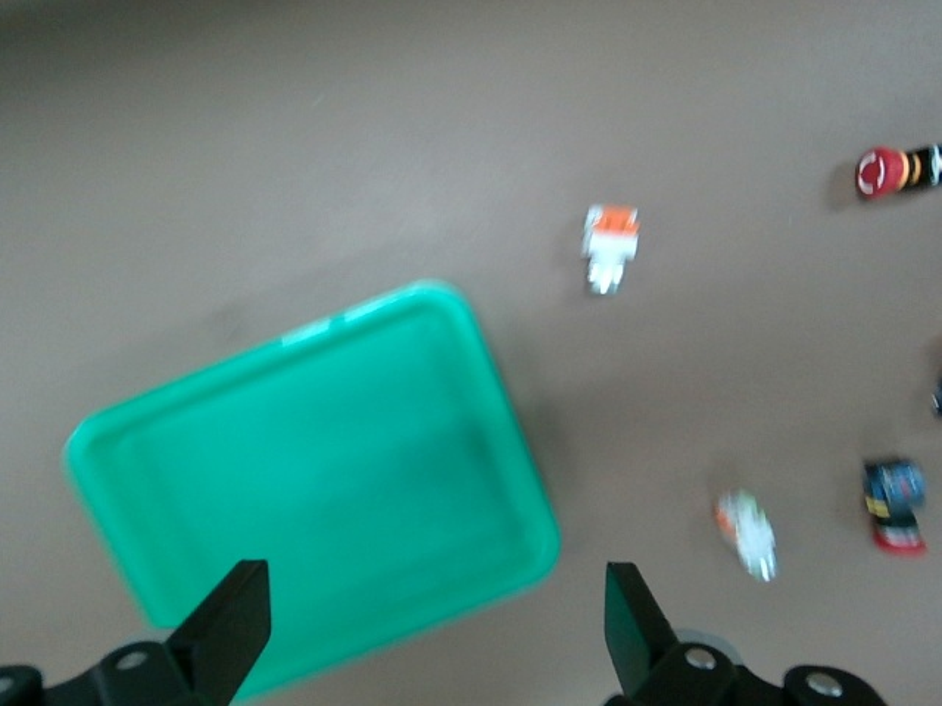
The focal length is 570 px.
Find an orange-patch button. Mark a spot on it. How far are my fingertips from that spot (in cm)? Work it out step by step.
Where the fingertips would meet: pixel (439, 574), depth ≈ 16.4 cm
Orange-patch button: pixel (610, 243), depth ≈ 45.0 cm
Ahead = object depth - fingertip depth = 45.0 - 16.4 = 28.6 cm
Right of the fingertips ≈ 11.6 cm
Down from the fingertips ≈ -15.4 cm
Distance = √(ahead² + right² + down²) = √(28.6² + 11.6² + (-15.4)²) = 34.5 cm
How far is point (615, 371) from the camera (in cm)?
48.2
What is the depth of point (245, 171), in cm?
44.3
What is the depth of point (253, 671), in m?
0.477
